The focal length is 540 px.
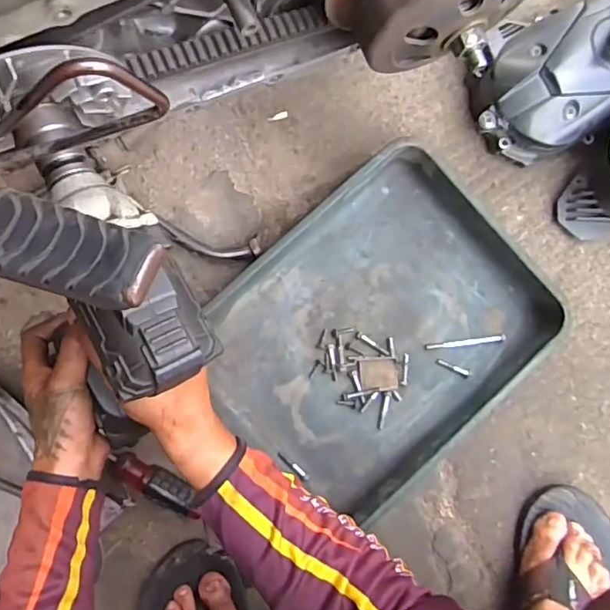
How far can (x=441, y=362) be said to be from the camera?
23.14 inches

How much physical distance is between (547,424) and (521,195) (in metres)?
0.260

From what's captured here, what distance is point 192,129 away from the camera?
1.971 ft

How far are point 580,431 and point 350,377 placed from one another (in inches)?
10.43

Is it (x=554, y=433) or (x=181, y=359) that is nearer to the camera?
(x=181, y=359)

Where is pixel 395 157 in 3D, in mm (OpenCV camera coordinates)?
(97, -157, 578)

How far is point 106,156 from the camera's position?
385mm

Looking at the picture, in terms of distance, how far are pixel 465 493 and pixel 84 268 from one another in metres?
0.527

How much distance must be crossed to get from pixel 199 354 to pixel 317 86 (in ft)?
1.432

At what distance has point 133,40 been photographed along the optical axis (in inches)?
14.63

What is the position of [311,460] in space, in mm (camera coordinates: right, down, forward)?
(6, 166, 570)

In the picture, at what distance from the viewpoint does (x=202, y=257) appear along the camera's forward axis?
1.898ft

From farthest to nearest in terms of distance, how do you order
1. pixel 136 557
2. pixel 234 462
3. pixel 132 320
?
pixel 136 557 → pixel 234 462 → pixel 132 320

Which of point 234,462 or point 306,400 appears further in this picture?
point 306,400

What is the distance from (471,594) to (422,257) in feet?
1.211

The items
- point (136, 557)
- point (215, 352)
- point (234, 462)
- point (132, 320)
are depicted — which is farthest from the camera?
point (136, 557)

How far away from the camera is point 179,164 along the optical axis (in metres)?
0.596

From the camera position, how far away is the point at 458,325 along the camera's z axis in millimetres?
598

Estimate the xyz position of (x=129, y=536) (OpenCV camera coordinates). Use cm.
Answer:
(-18.7, 24.5, 56.1)

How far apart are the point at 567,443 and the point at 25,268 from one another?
0.595m

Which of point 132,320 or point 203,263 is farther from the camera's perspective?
point 203,263

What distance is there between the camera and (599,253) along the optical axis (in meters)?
0.622

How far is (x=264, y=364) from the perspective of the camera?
57.0cm
